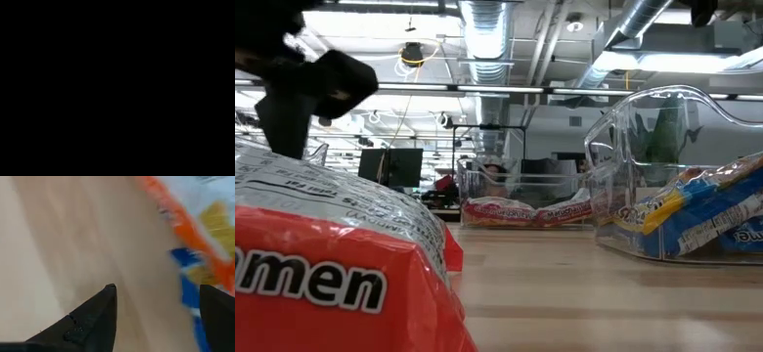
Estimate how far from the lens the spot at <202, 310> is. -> 100 millimeters.
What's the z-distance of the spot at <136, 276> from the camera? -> 165 millimeters.
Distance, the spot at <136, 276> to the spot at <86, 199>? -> 64 millimeters.
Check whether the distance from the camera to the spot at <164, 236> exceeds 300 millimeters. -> Nope.
